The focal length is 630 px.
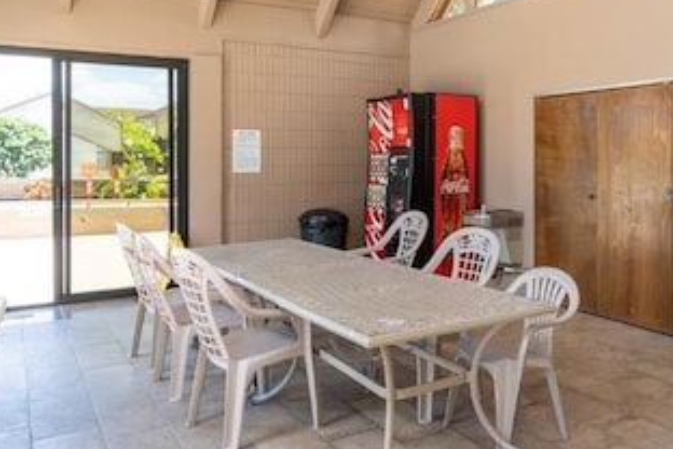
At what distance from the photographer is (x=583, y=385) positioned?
3.57 metres

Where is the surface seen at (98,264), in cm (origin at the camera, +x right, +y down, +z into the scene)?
(-211, 32, 614)

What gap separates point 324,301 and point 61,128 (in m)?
4.00

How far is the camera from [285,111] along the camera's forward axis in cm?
670

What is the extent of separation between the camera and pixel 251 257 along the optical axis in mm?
3956

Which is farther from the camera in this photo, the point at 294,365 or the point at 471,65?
the point at 471,65

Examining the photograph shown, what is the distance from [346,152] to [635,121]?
331 cm

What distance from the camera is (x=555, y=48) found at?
510 cm

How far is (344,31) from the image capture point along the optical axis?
22.6ft

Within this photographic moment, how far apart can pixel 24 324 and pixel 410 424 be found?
11.6ft

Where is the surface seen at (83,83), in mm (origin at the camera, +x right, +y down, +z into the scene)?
(-2228, -1300, 5905)

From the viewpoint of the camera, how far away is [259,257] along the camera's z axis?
3946 millimetres

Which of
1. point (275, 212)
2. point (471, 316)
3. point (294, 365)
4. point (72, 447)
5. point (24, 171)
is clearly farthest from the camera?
point (275, 212)

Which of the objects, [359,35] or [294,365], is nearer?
[294,365]

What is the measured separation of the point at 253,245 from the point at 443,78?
3.24 meters

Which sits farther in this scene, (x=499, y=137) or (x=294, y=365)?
(x=499, y=137)

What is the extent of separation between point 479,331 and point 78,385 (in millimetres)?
2417

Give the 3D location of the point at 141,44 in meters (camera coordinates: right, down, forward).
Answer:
(-1.78, -1.71, 6.03)

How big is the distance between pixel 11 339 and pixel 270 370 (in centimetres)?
215

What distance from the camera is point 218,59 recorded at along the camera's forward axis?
6306 millimetres

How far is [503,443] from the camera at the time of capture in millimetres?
2710

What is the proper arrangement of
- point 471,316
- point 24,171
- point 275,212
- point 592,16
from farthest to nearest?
point 275,212 → point 24,171 → point 592,16 → point 471,316

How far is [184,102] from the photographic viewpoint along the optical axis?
20.5ft
